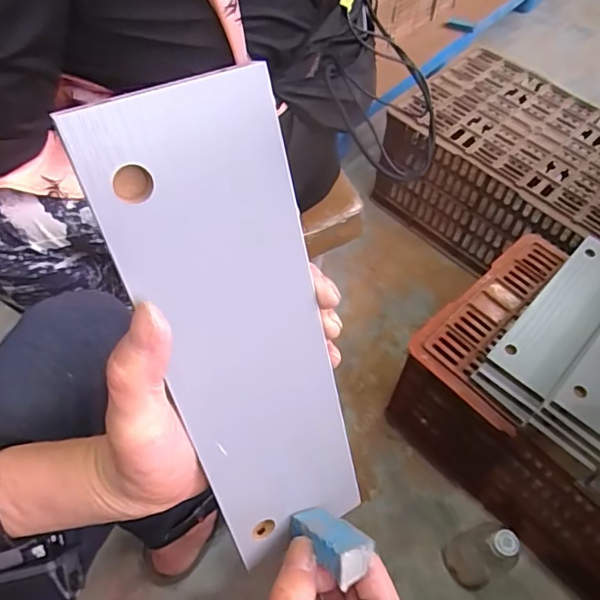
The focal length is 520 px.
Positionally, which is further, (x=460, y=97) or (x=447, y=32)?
(x=447, y=32)

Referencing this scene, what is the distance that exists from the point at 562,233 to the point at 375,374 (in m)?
0.385

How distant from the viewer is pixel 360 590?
0.958ft

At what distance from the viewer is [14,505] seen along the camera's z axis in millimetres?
282

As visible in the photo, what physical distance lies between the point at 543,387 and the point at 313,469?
17.02 inches

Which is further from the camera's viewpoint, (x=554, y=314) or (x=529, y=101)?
(x=529, y=101)

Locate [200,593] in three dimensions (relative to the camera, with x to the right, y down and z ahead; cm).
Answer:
(-13.9, 41.6, 74.4)

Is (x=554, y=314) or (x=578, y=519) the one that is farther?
(x=578, y=519)

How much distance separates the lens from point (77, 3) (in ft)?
1.496

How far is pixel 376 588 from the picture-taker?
0.952 ft

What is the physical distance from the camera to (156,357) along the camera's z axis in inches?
8.36

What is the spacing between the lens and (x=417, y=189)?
1012 mm

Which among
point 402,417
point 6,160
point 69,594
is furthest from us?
point 402,417

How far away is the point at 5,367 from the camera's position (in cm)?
37.6

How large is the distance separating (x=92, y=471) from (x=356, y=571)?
0.148 metres

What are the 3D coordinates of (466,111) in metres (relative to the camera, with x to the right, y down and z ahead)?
(0.303, -0.339, 0.938)

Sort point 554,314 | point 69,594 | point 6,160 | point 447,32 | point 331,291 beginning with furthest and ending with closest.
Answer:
point 447,32, point 554,314, point 6,160, point 69,594, point 331,291

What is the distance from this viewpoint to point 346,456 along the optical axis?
29.9 cm

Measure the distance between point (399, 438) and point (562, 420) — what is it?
0.329m

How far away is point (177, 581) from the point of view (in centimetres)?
74.9

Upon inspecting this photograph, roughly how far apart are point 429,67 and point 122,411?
1154mm

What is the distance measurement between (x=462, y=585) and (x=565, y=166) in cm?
66.9

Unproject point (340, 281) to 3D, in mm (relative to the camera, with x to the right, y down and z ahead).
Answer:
(77, -35, 981)
